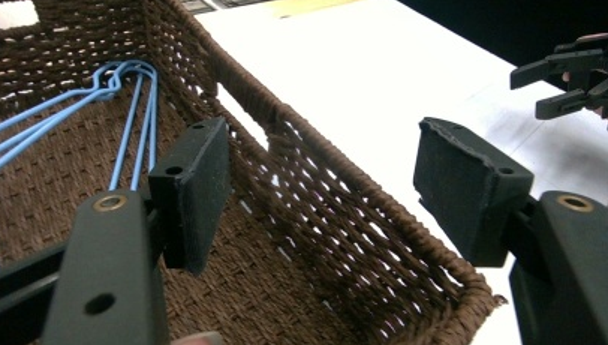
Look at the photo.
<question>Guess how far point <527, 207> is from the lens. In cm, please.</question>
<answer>From where the picture was taken, point <527, 207> is about 8.2 cm away.</answer>
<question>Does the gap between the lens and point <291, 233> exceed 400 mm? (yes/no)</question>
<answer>no</answer>
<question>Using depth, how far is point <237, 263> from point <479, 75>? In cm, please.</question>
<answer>Point <237, 263> and point <479, 75> sit about 48.5 cm from each other.</answer>
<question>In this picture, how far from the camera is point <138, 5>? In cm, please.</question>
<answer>Along the camera's viewing axis, point <138, 5> is 31.7 cm out.</answer>
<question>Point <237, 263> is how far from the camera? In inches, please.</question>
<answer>The z-distance from the camera to point <237, 263> is 9.6 in.</answer>
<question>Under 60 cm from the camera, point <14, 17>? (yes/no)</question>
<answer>yes</answer>
